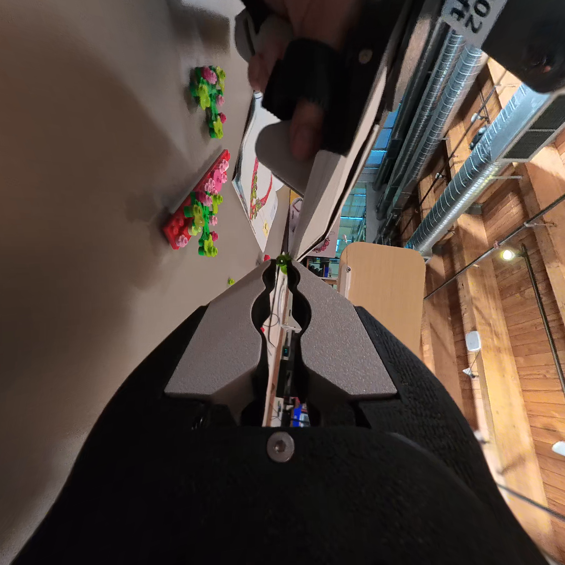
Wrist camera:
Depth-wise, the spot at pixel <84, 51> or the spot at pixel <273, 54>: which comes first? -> spot at pixel <84, 51>
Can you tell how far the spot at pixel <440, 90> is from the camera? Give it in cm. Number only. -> 464.0
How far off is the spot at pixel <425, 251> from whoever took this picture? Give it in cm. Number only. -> 432.7
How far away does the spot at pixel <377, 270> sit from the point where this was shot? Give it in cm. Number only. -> 60.4
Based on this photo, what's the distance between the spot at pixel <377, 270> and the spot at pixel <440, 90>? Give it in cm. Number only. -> 619.2
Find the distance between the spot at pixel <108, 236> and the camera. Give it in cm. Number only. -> 10.7
